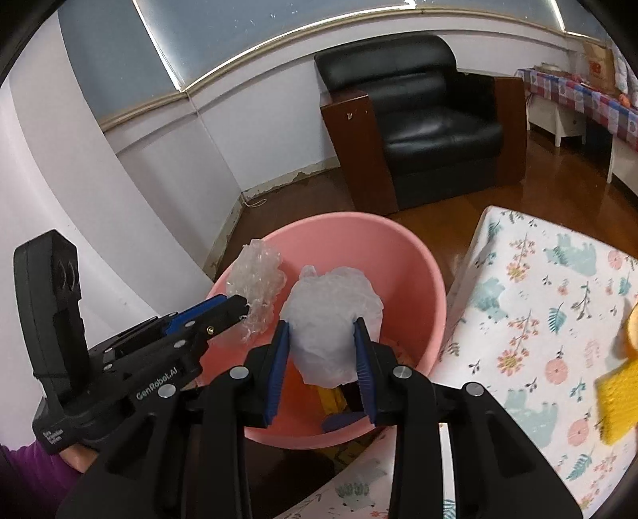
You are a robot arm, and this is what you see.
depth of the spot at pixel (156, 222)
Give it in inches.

27.4 inches from the camera.

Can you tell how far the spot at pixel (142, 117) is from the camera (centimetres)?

Roughly 83.3 centimetres.

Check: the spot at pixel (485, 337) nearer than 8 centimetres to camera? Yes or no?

No

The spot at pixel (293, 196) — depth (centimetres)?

159.1 centimetres.

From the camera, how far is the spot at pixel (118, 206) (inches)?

Looks like 21.4 inches.

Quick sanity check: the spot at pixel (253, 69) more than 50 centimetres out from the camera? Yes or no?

Yes

